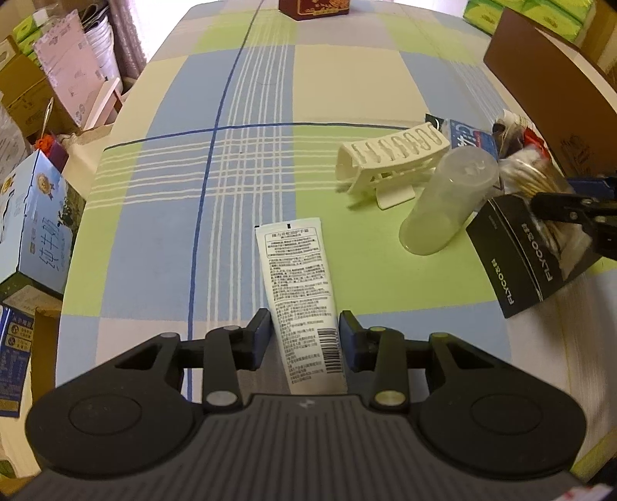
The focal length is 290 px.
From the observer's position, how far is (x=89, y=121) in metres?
0.736

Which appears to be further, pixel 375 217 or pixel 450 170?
pixel 375 217

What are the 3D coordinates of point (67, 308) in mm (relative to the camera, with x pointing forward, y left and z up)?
(164, 189, -48)

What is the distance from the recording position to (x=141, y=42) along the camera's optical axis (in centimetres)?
98.2

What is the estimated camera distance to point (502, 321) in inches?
6.67

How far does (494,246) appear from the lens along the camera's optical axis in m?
0.172

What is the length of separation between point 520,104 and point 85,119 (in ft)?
3.948

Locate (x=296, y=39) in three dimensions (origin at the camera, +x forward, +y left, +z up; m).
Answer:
(0.322, 0.014, 0.287)

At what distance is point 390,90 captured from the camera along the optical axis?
276 mm

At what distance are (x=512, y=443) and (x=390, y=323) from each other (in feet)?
0.442

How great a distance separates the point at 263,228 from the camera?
190 millimetres

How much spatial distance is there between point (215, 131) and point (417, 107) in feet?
0.683

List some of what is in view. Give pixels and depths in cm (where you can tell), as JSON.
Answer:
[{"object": "black box", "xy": [517, 262], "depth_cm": 15.1}, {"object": "blue carton", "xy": [31, 224]}, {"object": "white tube", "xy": [297, 270], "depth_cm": 16.9}, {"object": "checked tablecloth", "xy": [247, 174], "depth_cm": 22.0}, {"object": "white ridged clip", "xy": [390, 158], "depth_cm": 17.7}]

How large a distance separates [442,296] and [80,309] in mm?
266

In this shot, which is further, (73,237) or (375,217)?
(73,237)

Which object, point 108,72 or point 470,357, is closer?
point 470,357

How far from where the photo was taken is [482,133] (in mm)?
220

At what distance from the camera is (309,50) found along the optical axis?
308mm
